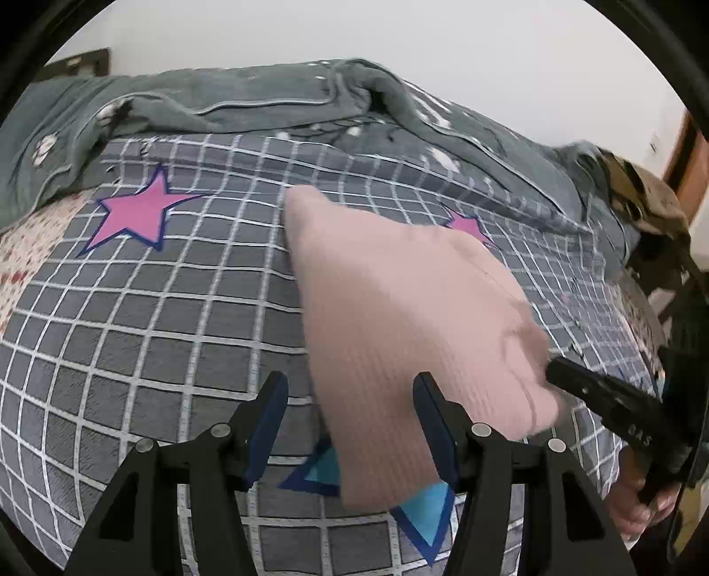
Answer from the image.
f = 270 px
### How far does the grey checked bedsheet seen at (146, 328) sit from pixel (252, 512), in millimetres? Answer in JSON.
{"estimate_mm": 147}

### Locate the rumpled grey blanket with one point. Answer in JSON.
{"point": [275, 102]}

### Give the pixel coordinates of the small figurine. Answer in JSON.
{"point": null}

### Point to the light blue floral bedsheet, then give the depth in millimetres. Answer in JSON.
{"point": null, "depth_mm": null}

